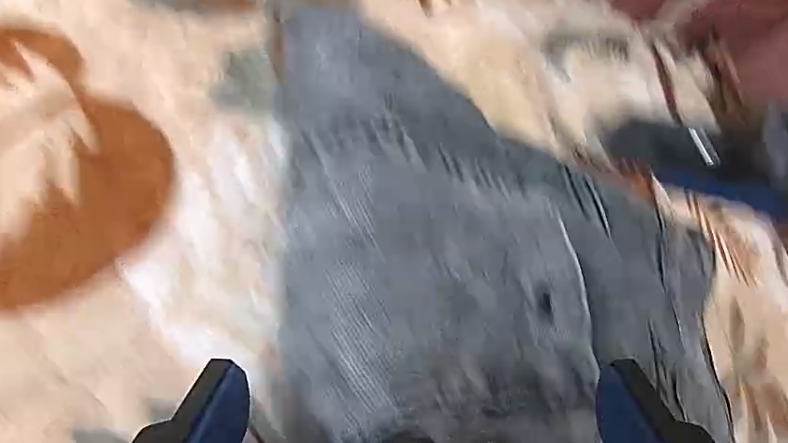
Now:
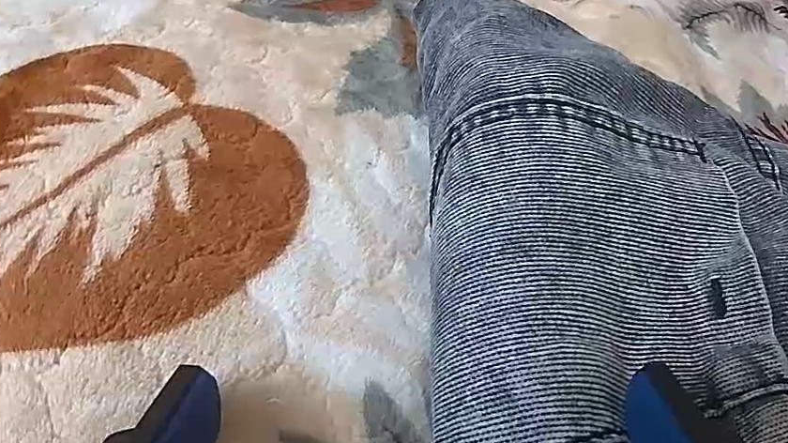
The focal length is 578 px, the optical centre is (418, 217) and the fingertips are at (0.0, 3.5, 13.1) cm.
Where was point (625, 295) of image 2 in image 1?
[449, 302]
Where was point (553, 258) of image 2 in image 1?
[389, 265]
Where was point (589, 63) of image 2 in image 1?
[430, 97]
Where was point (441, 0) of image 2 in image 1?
[312, 15]
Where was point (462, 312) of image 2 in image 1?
[308, 304]
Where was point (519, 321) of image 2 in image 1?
[356, 317]
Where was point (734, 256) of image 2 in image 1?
[561, 275]
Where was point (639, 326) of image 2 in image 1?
[467, 329]
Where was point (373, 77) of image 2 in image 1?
[246, 80]
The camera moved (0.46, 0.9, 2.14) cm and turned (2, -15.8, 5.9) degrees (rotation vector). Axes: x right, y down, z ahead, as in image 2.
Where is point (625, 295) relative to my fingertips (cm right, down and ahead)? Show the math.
In image 1: (449, 302)
Lens distortion: too large to triangulate
Estimated depth: about 12.3 cm
Right of the camera: about 4.6 cm
Down from the camera: about 1.7 cm
From the fingertips = (right, down, depth) - fingertips = (4.6, 1.7, 12.3) - (0.0, 3.5, 13.1) = (4.6, -1.8, -0.8) cm
Between the fingers? no
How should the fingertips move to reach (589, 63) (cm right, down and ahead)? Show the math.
In image 1: (430, 97)
Lens distortion: too large to triangulate
Estimated depth: about 16.4 cm
Right of the camera: about 5.1 cm
Down from the camera: about -4.7 cm
From the fingertips = (right, down, depth) - fingertips = (5.1, -4.7, 16.4) - (0.0, 3.5, 13.1) = (5.1, -8.2, 3.3) cm
Between the fingers? no
